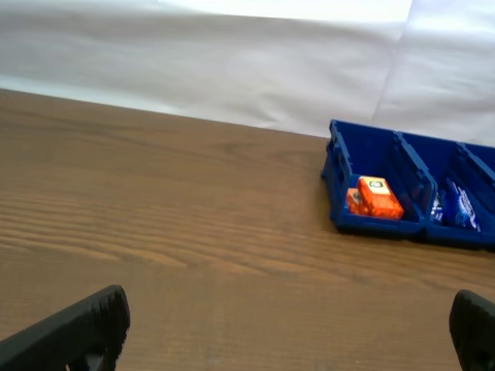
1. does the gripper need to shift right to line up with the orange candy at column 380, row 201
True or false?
true
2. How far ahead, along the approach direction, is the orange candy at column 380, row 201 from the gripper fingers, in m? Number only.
0.271
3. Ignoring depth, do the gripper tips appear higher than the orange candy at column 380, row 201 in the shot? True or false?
false
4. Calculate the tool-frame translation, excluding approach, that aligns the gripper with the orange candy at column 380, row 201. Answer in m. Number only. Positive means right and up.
0.094, -0.112
